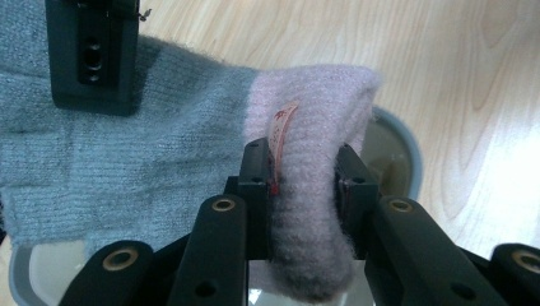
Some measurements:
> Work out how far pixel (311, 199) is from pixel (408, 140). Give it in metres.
0.167 m
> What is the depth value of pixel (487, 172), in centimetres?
20.0 cm
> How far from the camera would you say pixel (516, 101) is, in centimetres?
20.7 cm
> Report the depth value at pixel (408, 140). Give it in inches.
8.5 in
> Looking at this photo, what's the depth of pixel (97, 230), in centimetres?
10.9 cm
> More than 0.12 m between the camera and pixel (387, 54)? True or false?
True
